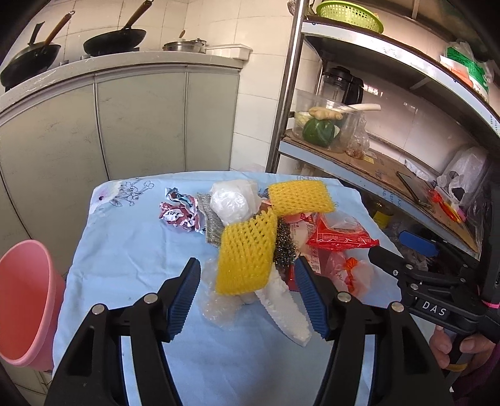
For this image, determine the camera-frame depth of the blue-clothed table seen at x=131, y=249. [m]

It's roughly 0.218m from the lens.

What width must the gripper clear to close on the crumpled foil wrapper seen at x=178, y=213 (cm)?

Probably around 4.3cm.

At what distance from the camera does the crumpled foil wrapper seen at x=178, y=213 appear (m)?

Roughly 0.231m from the viewpoint.

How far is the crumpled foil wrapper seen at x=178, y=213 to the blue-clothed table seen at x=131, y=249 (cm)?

Just about 8.2cm.

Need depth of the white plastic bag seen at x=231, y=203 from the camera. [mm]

Roughly 206mm.

